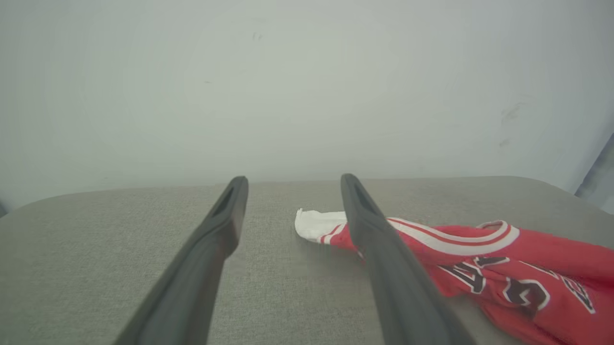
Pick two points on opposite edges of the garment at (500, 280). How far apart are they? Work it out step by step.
True span ≈ 9.3 cm
Edges: (490, 320), (514, 227)
Apparent span = sqrt((514 - 490)^2 + (320 - 227)^2) = 96 px
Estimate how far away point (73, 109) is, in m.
0.481
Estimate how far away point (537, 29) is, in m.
0.568
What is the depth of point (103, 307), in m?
0.211
